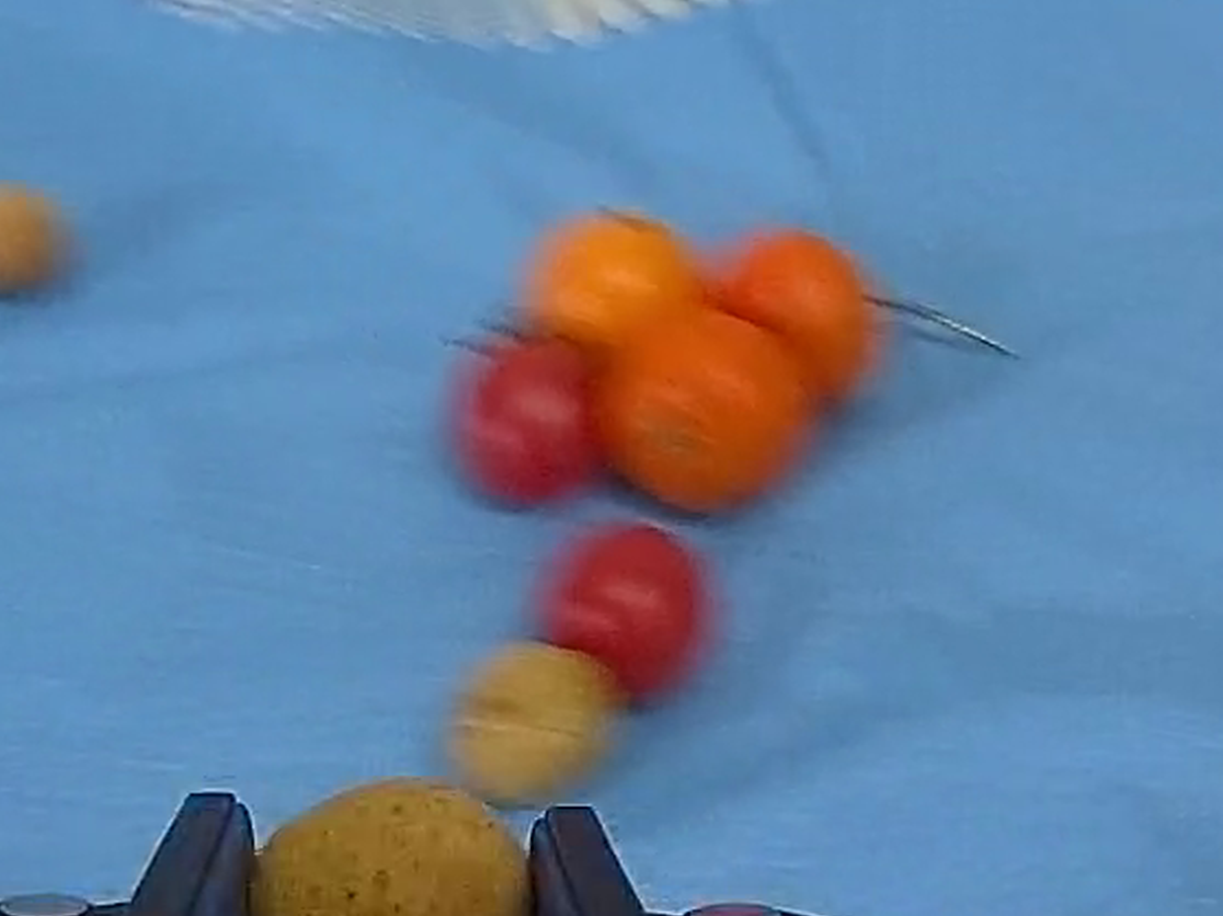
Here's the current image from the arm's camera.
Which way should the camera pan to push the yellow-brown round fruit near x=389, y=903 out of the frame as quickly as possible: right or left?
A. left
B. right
B
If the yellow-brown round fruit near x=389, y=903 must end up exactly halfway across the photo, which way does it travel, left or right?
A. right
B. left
A
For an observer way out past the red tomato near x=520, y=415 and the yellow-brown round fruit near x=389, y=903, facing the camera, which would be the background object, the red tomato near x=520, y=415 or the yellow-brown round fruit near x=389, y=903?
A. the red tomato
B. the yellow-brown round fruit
B
